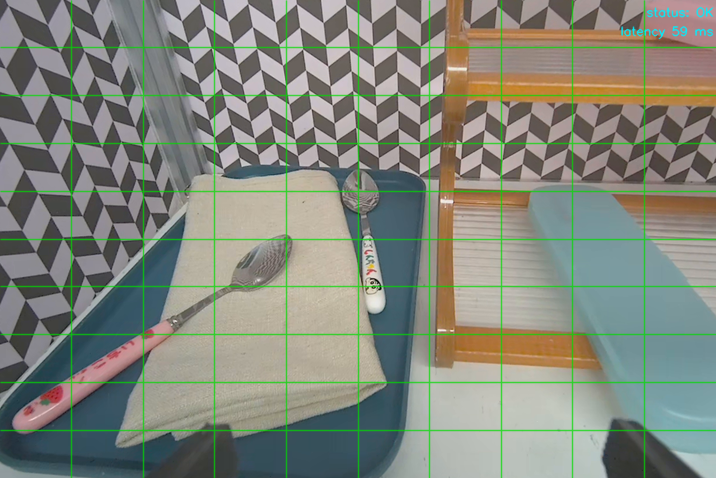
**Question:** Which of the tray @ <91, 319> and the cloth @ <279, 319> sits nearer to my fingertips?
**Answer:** cloth

